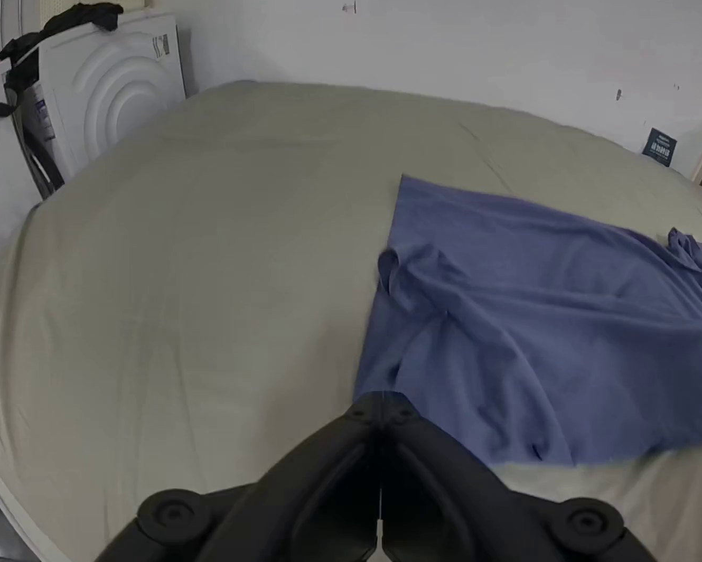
> The spot at pixel 640,376 and the spot at pixel 183,239: which of them is farther from the lens?
A) the spot at pixel 640,376
B) the spot at pixel 183,239
B
> distance from camera to the spot at pixel 411,314?
A) 69.5 centimeters
B) 40.3 centimeters
C) 23.4 centimeters
D) 13.5 centimeters
C
> Find the depth of the spot at pixel 418,259.
A) 57.5 centimeters
B) 26.9 centimeters
C) 123.2 centimeters
B
> Are the camera and the spot at pixel 474,160 separated by more than 30 centimeters?
A) Yes
B) No
A
> Determine the distance from the spot at pixel 411,314 to the spot at pixel 573,86.
A) 181.9 centimeters
B) 61.2 centimeters
C) 105.5 centimeters
C
